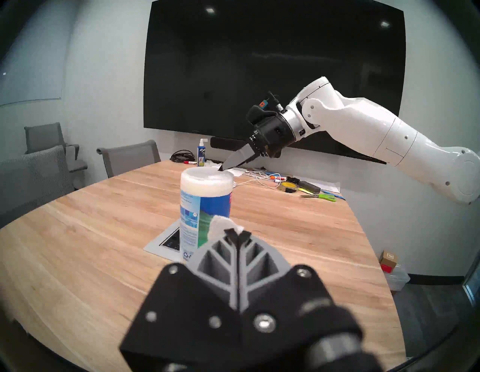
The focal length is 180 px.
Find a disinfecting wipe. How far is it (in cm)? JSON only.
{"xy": [205, 187], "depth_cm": 32.4}
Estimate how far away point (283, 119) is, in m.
0.37
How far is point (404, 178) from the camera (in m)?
1.07
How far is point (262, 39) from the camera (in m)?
0.94
